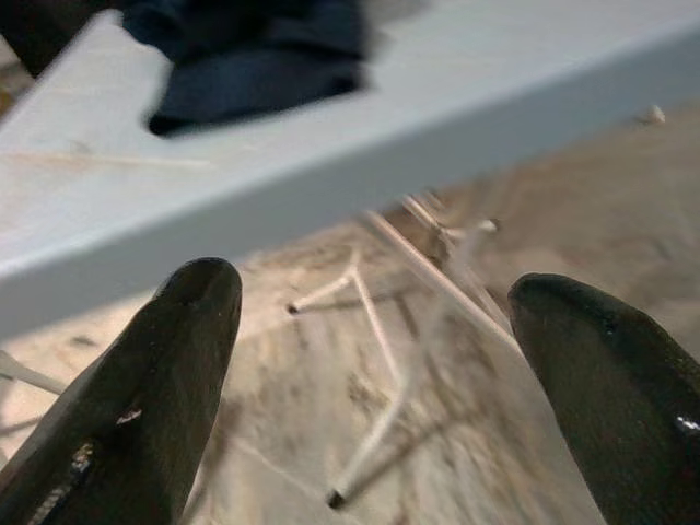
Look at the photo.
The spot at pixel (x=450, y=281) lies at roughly 0.590 m from the camera.
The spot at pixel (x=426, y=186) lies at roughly 0.218 m from the camera.
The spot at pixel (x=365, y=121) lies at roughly 0.201 m from the camera.
